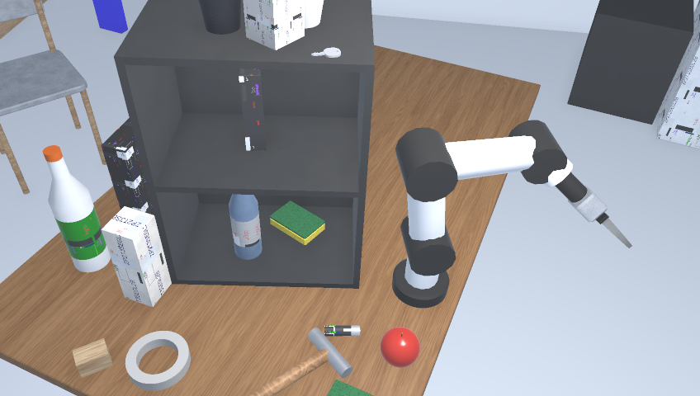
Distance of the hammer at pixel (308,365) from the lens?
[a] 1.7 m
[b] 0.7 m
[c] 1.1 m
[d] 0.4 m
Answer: c
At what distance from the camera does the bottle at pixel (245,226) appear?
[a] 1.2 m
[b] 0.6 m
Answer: a
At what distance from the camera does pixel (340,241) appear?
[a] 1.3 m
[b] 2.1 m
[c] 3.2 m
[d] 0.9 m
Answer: a
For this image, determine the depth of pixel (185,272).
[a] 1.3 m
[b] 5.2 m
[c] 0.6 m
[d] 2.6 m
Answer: a
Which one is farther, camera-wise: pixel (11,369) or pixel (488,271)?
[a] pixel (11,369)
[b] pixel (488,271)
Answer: b
